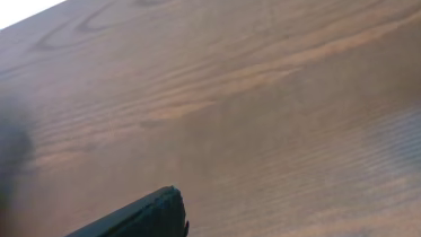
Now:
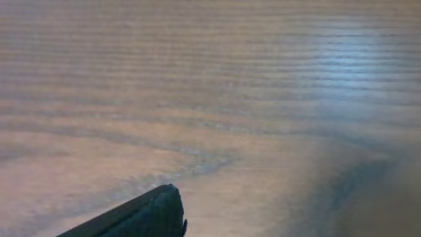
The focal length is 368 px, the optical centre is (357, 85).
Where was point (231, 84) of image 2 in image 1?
[346, 183]
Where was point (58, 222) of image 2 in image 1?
out of view
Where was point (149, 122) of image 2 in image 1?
[307, 226]
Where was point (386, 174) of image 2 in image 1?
out of view
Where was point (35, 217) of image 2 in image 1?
out of view
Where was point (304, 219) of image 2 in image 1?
out of view
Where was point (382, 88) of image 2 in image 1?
out of view
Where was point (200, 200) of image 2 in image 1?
out of view
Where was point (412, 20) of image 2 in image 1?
out of view
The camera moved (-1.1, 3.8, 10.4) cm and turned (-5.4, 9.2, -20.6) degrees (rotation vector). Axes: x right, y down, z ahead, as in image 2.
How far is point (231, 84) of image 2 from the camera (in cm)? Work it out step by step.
Same point in image 1: (346, 183)
Lens distortion: small
Corrected for the turn = (346, 183) rotated by (5.4, -9.2, 20.6) degrees = (260, 129)
Parallax in y = 129 - 84 = 45 px
Pixels from centre = 129 - 85 = 44 px
Depth = (focal length * move down - pixels from centre * move ahead) / parallax = (368 * 3.8 - 44 * 10.4) / 45 = (1398.4 - 457.6) / 45 = 940.8 / 45 = 20.9 cm
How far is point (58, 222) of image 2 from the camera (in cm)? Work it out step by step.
Same point in image 1: out of view, so can't triangulate
Depth by eye ≈ 17.2 cm
